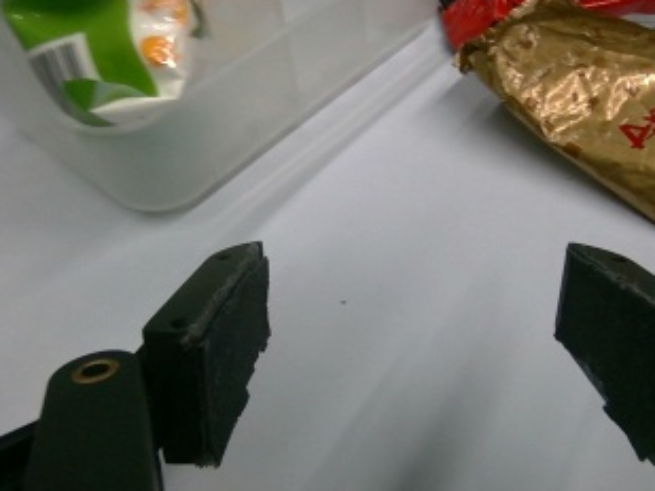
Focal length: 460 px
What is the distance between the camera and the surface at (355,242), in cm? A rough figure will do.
approximately 18 cm
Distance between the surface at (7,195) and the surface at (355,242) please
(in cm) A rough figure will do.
approximately 16 cm
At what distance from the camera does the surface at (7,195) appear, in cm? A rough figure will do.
approximately 22 cm
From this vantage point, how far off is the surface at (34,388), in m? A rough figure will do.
approximately 0.16 m
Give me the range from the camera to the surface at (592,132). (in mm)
approximately 178 mm
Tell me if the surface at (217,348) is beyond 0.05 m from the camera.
yes
